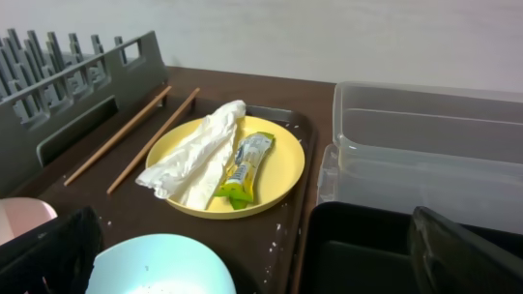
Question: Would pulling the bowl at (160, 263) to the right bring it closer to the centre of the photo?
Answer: Yes

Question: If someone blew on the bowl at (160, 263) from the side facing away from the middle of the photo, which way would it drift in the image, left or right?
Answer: Right

